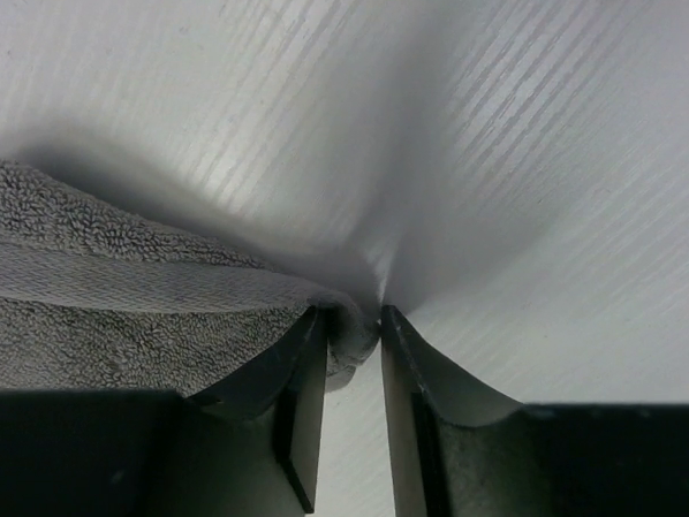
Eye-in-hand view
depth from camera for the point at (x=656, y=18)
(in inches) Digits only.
3.8
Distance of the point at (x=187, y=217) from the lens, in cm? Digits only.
13.7
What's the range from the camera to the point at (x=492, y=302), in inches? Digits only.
5.6
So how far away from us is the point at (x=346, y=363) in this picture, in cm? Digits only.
15.7
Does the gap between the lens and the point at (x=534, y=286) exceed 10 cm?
Yes.
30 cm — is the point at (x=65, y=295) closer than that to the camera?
Yes.
